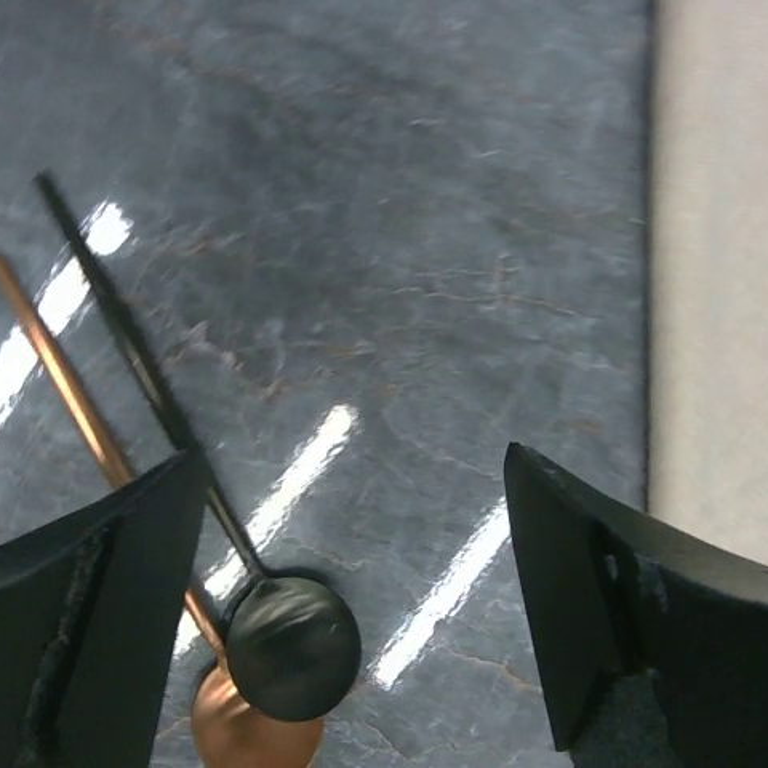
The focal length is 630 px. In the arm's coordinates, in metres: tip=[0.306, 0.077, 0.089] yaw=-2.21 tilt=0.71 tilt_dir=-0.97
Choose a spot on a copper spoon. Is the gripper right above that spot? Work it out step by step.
Copper spoon: at (236, 736)
Going straight down, the gripper lands at: (296, 393)
Error right in the picture ≈ -0.029 m
Error up in the picture ≈ -0.125 m
Picture right, in the arm's axes = (cos(yaw), sin(yaw)) = (cos(-2.21), sin(-2.21)) = (-0.597, -0.803)
Picture up, in the arm's axes = (-sin(yaw), cos(yaw)) = (0.803, -0.597)
Move = error right × picture right + error up × picture up = -0.029 × (-0.597, -0.803) + (-0.125) × (0.803, -0.597) = (-0.083, 0.098) m
New position = tip + move = (0.306, 0.077) + (-0.083, 0.098) = (0.223, 0.175) m
Distance to move = √((-0.083)² + 0.098²) = 0.128 m
Lined up (within 0.02 m)? 0.128 ≥ 0.02, so no
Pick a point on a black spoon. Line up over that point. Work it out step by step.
Black spoon: at (293, 632)
Going straight down, the gripper lands at: (296, 393)
Error right in the picture ≈ -0.007 m
Error up in the picture ≈ -0.085 m
Picture right, in the arm's axes = (cos(yaw), sin(yaw)) = (cos(-2.21), sin(-2.21)) = (-0.597, -0.803)
Picture up, in the arm's axes = (-sin(yaw), cos(yaw)) = (0.803, -0.597)
Move = error right × picture right + error up × picture up = -0.007 × (-0.597, -0.803) + (-0.085) × (0.803, -0.597) = (-0.064, 0.056) m
New position = tip + move = (0.306, 0.077) + (-0.064, 0.056) = (0.242, 0.133) m
Distance to move = √((-0.064)² + 0.056²) = 0.085 m
Lined up before moving (within 0.02 m)? 0.085 ≥ 0.02, so no
